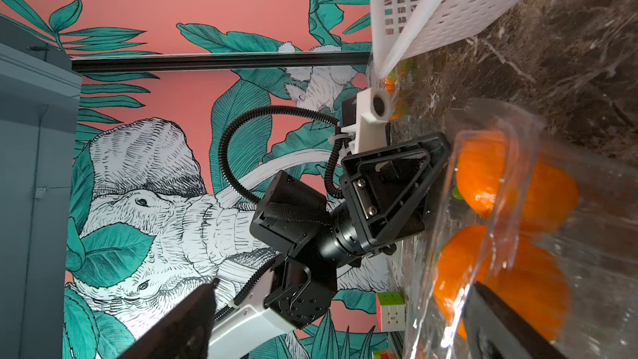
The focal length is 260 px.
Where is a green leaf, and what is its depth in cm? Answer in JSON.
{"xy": [116, 247], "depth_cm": 77.5}
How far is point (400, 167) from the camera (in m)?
0.204
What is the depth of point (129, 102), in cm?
82.6
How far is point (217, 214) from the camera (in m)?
0.796
